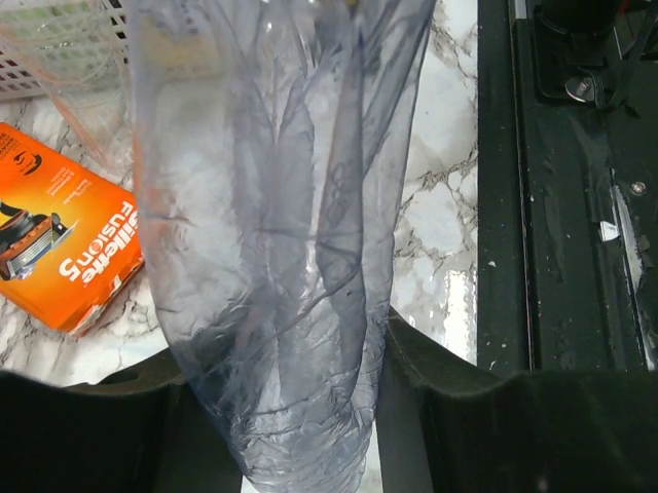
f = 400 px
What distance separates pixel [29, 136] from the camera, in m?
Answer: roughly 0.315 metres
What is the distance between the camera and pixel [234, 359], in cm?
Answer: roughly 8.1 centimetres
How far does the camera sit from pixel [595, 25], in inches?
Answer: roughly 13.5 inches
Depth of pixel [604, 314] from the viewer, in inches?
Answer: roughly 10.1 inches
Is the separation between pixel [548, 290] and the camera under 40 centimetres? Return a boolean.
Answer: true
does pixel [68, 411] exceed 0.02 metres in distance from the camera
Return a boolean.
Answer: true
